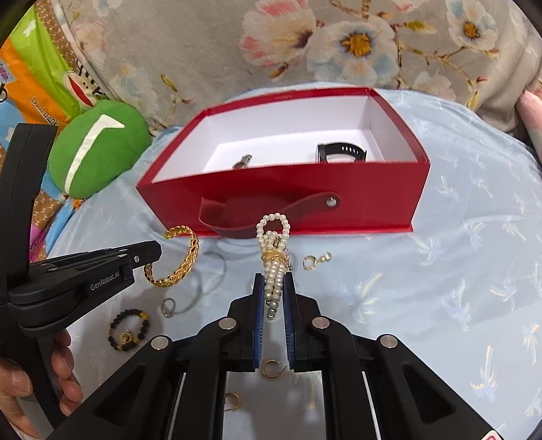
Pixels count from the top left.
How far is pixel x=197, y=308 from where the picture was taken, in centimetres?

20.8 cm

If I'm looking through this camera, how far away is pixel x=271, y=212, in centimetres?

23.0 cm

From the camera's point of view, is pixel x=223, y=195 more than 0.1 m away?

Yes

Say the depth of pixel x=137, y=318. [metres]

0.209 m

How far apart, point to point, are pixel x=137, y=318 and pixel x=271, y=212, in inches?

8.0 in

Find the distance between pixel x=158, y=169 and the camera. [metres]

0.278 m

